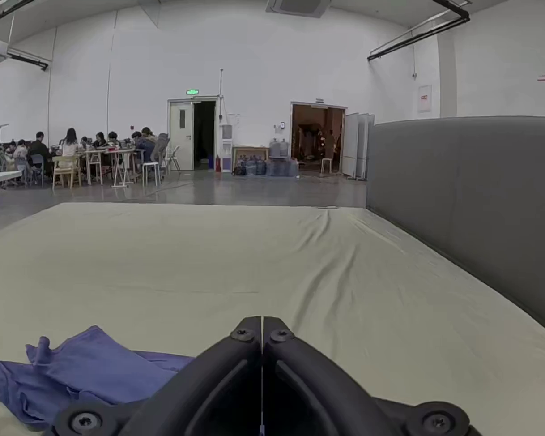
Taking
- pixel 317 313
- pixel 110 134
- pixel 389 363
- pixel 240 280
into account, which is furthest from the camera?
pixel 110 134

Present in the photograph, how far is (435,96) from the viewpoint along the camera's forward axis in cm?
597.3

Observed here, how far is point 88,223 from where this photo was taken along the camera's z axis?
0.984 meters

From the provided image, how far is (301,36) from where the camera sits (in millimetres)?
6131

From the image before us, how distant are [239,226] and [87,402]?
881mm

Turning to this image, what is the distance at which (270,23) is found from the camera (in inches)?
232.75

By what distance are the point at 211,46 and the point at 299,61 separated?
8.394 ft

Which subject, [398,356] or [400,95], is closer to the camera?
[398,356]

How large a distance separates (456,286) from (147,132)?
5.934 metres

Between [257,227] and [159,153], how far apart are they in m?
4.695

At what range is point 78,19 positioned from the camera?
477.3 cm

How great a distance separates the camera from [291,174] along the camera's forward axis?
6512mm

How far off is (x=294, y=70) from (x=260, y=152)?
2.638 metres

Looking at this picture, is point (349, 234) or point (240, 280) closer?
point (240, 280)

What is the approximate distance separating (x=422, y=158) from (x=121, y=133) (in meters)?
7.612

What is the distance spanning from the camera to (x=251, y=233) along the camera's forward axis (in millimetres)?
998

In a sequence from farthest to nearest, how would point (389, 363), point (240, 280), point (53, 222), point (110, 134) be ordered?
1. point (110, 134)
2. point (53, 222)
3. point (240, 280)
4. point (389, 363)

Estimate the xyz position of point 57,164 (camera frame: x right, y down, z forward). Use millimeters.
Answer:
(-4575, -1096, 4037)

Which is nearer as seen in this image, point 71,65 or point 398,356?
point 398,356

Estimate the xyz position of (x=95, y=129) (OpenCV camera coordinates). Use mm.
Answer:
(-5259, -2600, 6056)

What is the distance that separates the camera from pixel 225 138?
6.638 m

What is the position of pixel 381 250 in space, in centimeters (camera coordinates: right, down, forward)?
(39.6, 11.9, 86.6)

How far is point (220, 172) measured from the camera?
22.674 ft
